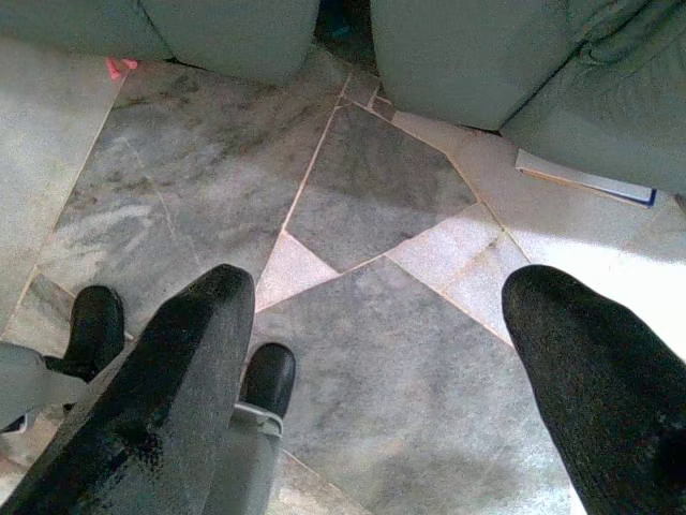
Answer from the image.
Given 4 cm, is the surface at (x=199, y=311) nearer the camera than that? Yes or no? no
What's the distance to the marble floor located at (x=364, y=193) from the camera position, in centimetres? about 65.7 cm
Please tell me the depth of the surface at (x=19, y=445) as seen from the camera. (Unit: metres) about 0.621 m
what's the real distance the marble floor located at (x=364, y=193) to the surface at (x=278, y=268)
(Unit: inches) about 6.8 in
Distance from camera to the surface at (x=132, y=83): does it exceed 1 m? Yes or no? no
